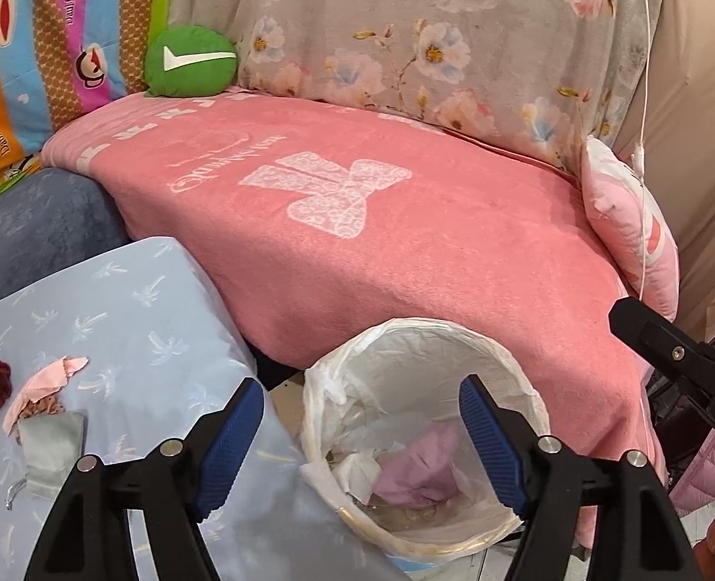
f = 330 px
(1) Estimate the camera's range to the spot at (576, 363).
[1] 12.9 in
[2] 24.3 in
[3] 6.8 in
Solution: 1
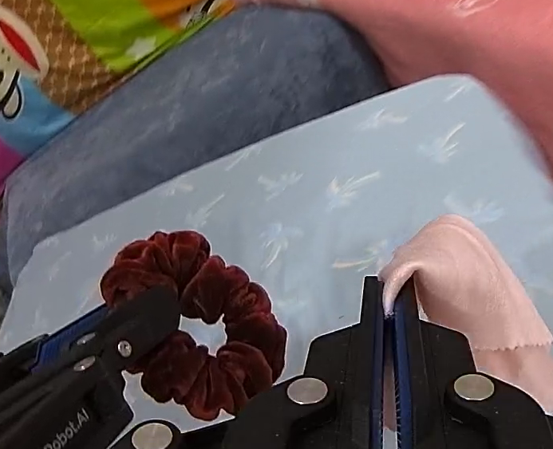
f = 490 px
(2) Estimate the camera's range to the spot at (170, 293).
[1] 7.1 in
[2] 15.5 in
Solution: 1
